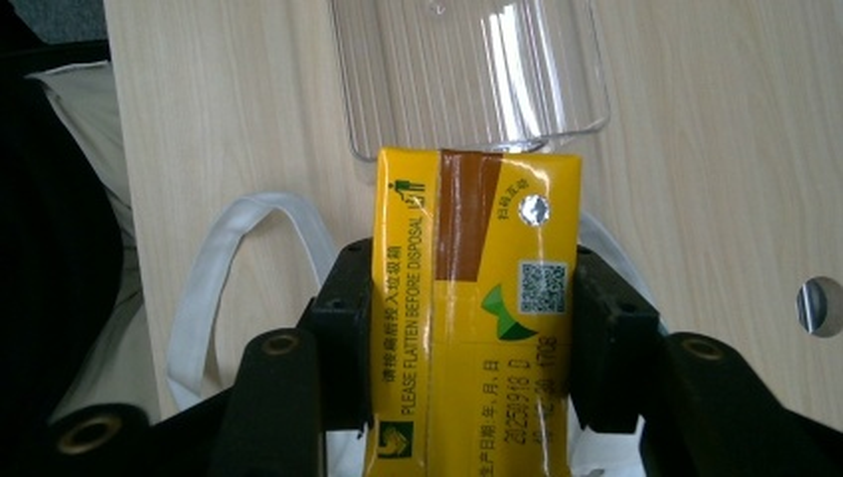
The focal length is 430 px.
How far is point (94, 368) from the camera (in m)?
0.36
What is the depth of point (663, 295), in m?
0.34
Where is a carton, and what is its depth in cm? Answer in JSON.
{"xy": [472, 307], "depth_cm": 7.0}
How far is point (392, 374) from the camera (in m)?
0.07
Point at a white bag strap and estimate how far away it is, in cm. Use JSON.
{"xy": [213, 289], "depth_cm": 29.6}
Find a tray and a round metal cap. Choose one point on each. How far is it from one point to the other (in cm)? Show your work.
Tray: at (468, 68), depth ≈ 32.9 cm
Round metal cap: at (820, 303), depth ≈ 35.3 cm
Offset across the image ≈ 34.4 cm
Depth offset = 35.3 - 32.9 = 2.4 cm
Distance = √(offset across the image² + depth offset²) = √(34.4² + 2.4²) = 34.5 cm
